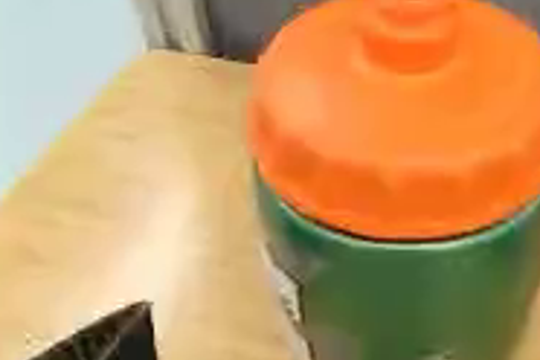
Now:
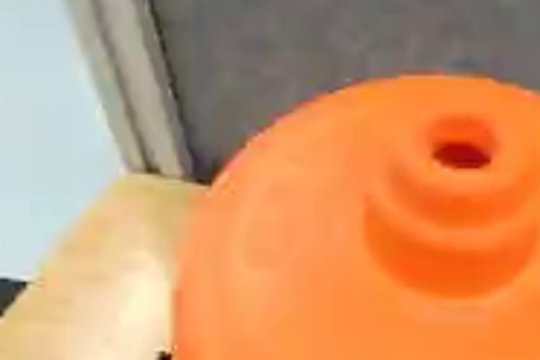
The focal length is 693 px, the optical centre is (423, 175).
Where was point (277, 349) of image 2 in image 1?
moved
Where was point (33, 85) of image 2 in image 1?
[45, 34]
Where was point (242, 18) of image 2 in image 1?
out of view
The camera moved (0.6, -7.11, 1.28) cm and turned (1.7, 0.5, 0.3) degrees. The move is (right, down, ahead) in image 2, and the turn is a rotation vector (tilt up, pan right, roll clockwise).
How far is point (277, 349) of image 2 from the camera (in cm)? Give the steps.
Match in image 1: it moved, so can't triangulate
Depth: about 7.5 cm
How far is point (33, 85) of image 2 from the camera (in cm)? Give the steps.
Match in image 1: (45, 34)
Lens distortion: small
Corrected for the turn = (45, 34) rotated by (-1.7, -0.5, -0.3) degrees = (39, 57)
Disparity in y = 57 - 85 = -28 px
Pixels from centre = 57 - 175 = -118 px
Depth = (focal length * move down - pixels from centre * move ahead) / disparity = (693 * (-7.11) - (-118) * 1.28) / (-28) = (-4927.23 - (-151.04)) / (-28) = -4776.19 / (-28) = 170.6 cm
